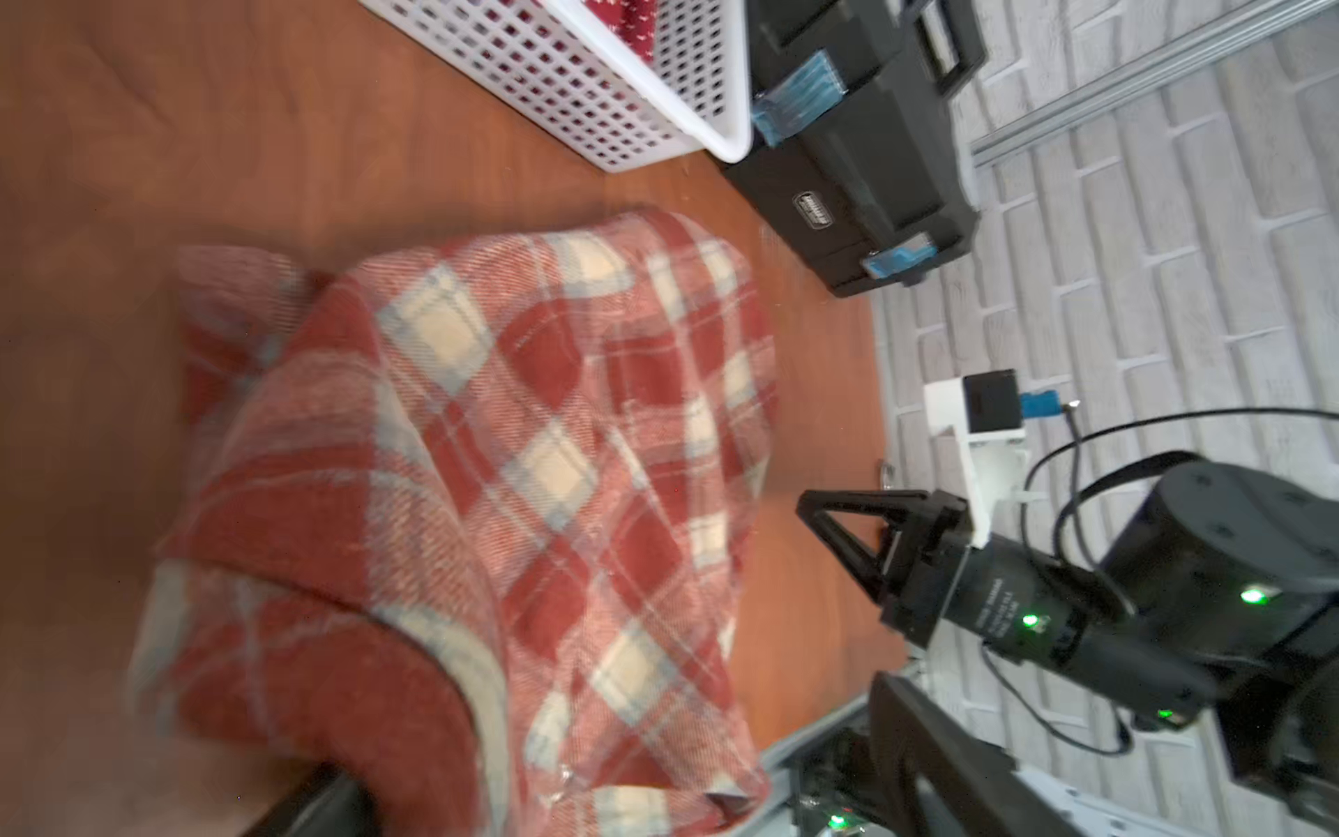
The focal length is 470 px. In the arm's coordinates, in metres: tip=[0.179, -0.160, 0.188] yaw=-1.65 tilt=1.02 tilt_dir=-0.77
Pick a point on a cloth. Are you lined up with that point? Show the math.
Cloth: pixel (462, 367)
Where the gripper would land if it went straight down: (384, 613)
Offset right in the image ~ 0.008 m
Offset up in the image ~ 0.102 m
Image right, in the arm's axes = (cos(yaw), sin(yaw)) = (cos(-1.65), sin(-1.65)) = (-0.079, -0.997)
Image up, in the arm's axes = (-sin(yaw), cos(yaw)) = (0.997, -0.079)
Move = offset right * image right + offset up * image up = 0.008 * (-0.079, -0.997) + 0.102 * (0.997, -0.079) = (0.101, -0.016) m
Target = tip + move = (0.179, -0.160) + (0.101, -0.016) = (0.280, -0.176) m
Distance to move = sqrt(0.101**2 + (-0.016)**2) = 0.102 m
Lined up (within 0.02 m)? 0.102 >= 0.02, so no
